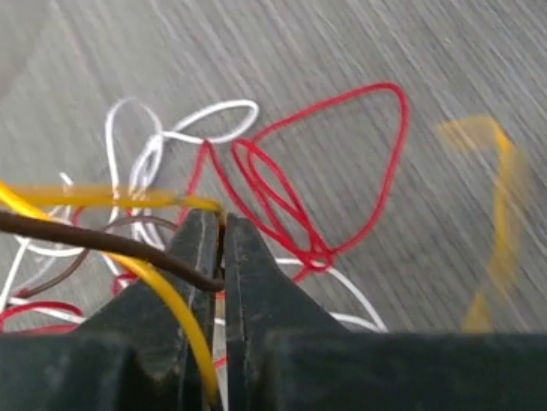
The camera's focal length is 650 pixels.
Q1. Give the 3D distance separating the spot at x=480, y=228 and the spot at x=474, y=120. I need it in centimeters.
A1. 3.4 centimeters or so.

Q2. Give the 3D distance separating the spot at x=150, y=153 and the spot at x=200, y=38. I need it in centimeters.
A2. 4.7 centimeters or so.

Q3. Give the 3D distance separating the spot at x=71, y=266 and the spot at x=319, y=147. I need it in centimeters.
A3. 10.4 centimeters or so.

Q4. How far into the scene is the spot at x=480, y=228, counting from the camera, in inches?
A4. 8.1 inches, roughly.

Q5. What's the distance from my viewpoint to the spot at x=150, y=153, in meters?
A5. The depth is 0.239 meters.

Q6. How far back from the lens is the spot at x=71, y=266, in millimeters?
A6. It's roughly 243 millimeters from the lens.

